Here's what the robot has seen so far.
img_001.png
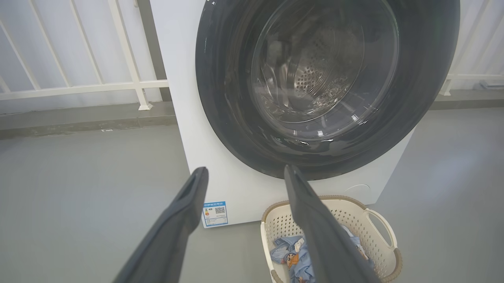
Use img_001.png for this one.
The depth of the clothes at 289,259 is 49.7 centimeters.
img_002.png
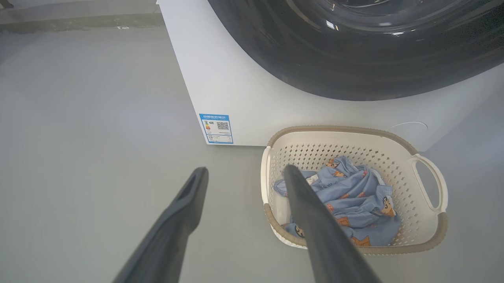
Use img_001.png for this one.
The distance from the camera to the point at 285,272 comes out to 49.4 centimeters.
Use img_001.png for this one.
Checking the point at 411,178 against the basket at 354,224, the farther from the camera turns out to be the point at 411,178.
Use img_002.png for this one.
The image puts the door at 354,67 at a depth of 28.0 centimeters.
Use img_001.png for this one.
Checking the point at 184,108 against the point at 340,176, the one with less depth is the point at 184,108.
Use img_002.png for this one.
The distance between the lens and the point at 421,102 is 36.3 centimeters.
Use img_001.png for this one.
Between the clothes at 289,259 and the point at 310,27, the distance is 53.7 centimeters.
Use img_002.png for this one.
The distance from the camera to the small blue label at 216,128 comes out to 47.2 centimeters.
